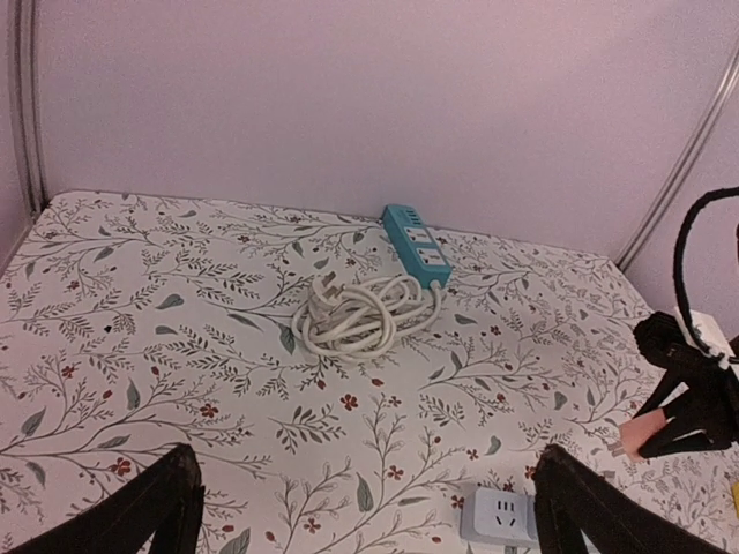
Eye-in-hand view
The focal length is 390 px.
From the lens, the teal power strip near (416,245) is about 541 millimeters away.
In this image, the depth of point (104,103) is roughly 404 millimeters.
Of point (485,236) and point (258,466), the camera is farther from point (485,236).
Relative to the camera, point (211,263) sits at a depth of 440 millimeters.
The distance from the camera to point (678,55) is 499 millimeters.
